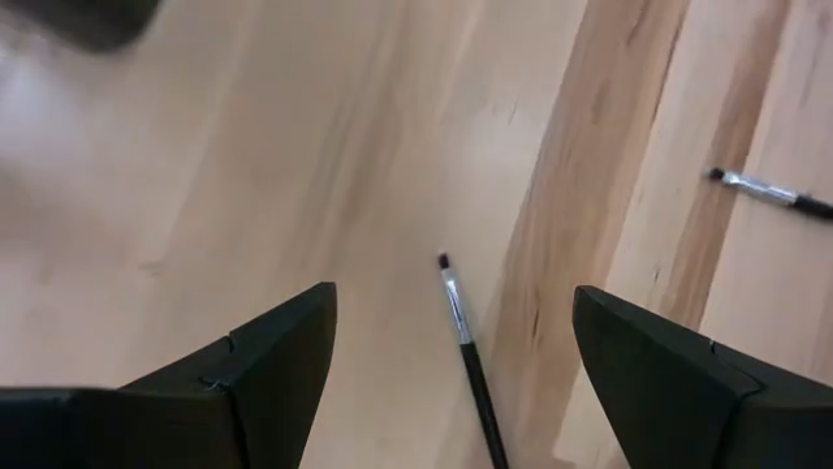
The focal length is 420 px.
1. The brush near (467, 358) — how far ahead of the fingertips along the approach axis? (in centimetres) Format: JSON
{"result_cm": 4.9}
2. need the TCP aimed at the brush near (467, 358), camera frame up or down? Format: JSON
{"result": "down"}
